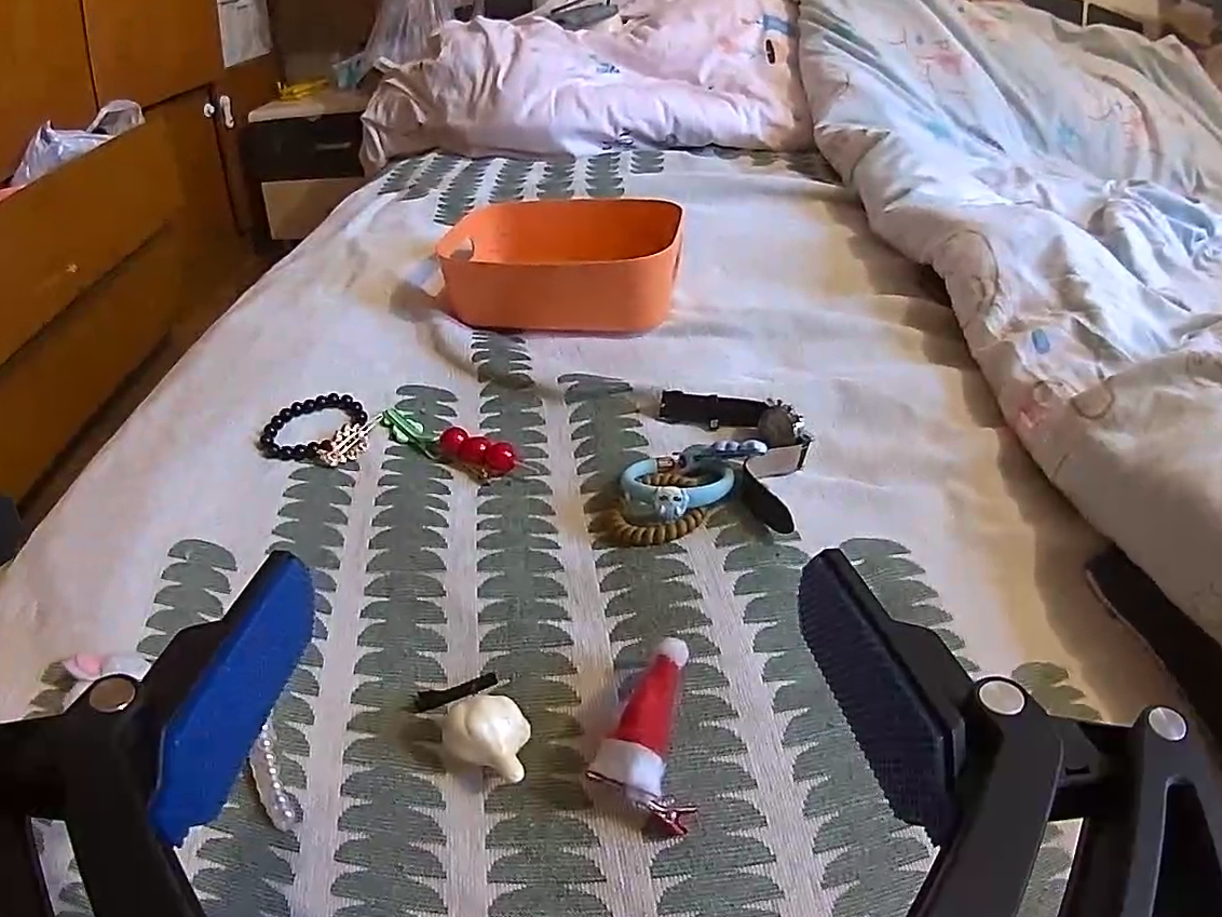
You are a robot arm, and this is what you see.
**Question:** If the image is rotated 180 degrees, which side of the black-strapped wristwatch does the gold charm end up on: left or right? Answer in JSON.
**Answer:** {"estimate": "right"}

**Question:** If the gold charm gets towed away from the middle of the image, which side goes last, left or right? Answer in JSON.
**Answer:** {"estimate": "right"}

**Question:** If the arm must stay on the far side of the cream shell-shaped hair clip located at (486, 731) from the black-strapped wristwatch, which side of the cream shell-shaped hair clip located at (486, 731) should it be on, right or left? Answer in JSON.
**Answer:** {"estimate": "left"}

**Question:** In a re-render with exponential distance fog, which would show stronger contrast, the cream shell-shaped hair clip located at (486, 731) or the gold charm? Answer in JSON.
**Answer:** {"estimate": "the cream shell-shaped hair clip"}

**Question:** In OpenGL-style texture coordinates with v = 0 at the bottom of the image, which has the greater v, the cream shell-shaped hair clip located at (486, 731) or the black-strapped wristwatch? Answer in JSON.
**Answer:** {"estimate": "the black-strapped wristwatch"}

**Question:** A rope from the camera is just long enough to reach the small red-and-white Santa-hat clip located at (641, 727). Would it reach the black-strapped wristwatch too? Answer in JSON.
**Answer:** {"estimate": "no"}

